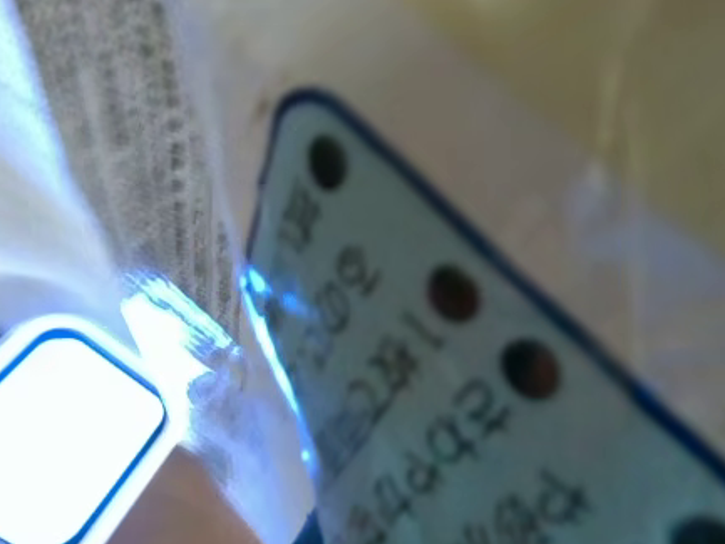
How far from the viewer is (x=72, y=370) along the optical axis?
0.858 ft

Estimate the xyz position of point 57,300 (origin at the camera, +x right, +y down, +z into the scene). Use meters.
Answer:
(-0.170, 0.016, 0.314)

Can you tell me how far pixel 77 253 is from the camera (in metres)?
0.293

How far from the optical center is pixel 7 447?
237 millimetres

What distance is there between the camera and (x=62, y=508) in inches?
9.48

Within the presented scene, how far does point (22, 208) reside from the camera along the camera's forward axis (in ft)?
0.927

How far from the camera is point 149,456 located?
0.882ft

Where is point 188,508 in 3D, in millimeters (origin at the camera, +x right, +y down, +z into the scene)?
(-111, 151, 356)

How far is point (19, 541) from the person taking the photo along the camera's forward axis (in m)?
0.228

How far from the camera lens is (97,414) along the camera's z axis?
0.261 m

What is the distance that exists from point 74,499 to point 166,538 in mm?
110

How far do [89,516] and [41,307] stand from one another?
0.130m

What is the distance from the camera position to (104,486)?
25.3 cm

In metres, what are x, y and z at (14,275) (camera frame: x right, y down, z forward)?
(-0.190, 0.002, 0.309)
